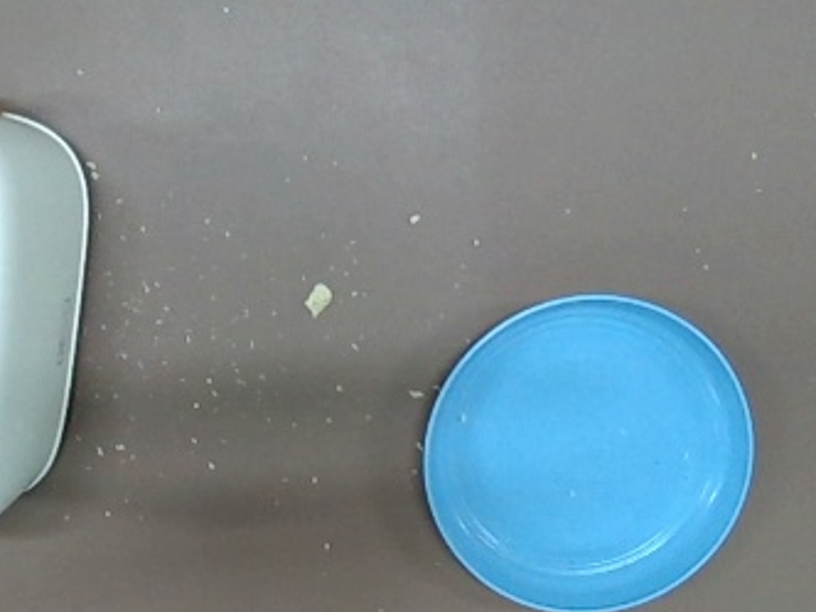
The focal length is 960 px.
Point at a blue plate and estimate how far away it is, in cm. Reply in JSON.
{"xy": [588, 448], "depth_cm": 58.6}
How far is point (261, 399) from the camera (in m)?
0.589
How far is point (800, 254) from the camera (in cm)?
57.3
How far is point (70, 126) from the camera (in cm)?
56.6
